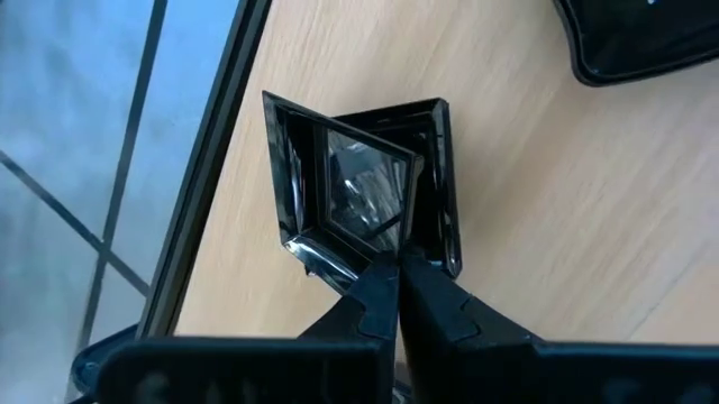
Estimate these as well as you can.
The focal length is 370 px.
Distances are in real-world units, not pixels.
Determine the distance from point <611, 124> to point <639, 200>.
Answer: 2.8 centimeters.
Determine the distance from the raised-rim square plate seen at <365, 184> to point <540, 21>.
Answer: 8.7 centimeters.
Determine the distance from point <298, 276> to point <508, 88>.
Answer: 13.5 centimeters.
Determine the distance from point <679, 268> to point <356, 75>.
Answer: 14.1 centimeters.
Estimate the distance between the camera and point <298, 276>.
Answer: 19.4 centimeters.
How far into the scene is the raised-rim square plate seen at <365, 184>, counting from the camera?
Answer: 12.3 centimeters.
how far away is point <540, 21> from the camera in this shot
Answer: 13.0 centimeters.
